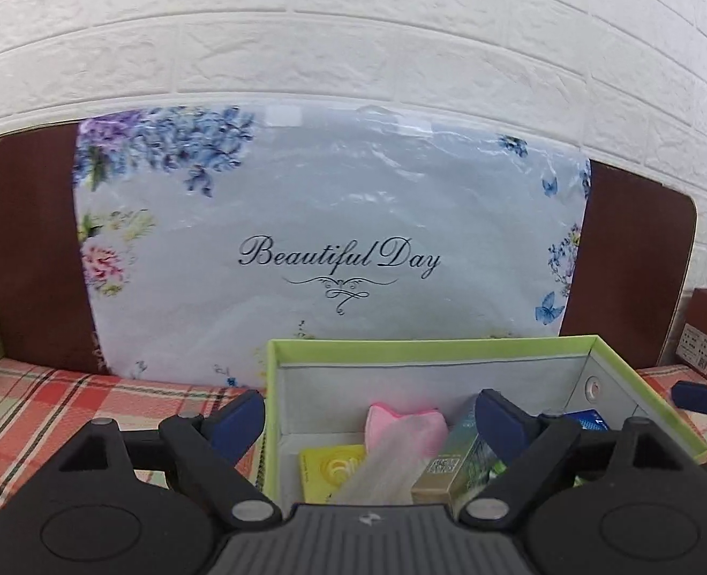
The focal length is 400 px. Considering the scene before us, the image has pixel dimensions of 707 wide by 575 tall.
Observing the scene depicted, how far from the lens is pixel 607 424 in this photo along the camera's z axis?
27.2cm

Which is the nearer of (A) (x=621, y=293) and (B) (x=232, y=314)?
(B) (x=232, y=314)

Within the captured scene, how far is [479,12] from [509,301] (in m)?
0.28

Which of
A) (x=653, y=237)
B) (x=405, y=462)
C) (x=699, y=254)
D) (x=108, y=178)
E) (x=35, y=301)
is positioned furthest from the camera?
(x=699, y=254)

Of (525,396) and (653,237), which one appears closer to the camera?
(525,396)

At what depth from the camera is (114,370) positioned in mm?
351

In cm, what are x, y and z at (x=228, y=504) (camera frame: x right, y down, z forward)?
(-2.2, 3.8, 6.1)

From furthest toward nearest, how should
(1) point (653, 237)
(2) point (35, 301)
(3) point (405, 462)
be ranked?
(1) point (653, 237), (2) point (35, 301), (3) point (405, 462)

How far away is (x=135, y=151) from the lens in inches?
11.08

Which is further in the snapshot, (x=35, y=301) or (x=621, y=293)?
(x=621, y=293)

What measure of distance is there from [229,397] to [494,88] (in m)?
0.37

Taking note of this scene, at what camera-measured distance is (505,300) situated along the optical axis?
0.36 m

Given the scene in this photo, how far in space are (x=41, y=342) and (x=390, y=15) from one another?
47.3cm

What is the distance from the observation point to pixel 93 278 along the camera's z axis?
311mm

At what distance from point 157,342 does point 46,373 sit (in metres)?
0.15

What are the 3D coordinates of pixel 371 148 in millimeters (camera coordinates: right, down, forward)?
(14, -111, 305)

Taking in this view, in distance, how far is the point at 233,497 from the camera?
6.3 centimetres

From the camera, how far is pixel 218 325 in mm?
344

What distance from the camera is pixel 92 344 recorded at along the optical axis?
33.6cm

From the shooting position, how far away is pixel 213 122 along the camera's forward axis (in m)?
0.28

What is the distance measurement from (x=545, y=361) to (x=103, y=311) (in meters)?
0.40

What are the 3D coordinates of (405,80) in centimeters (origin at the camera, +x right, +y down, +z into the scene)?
(4.3, -17.8, 30.8)

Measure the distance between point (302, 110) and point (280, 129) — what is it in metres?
0.02
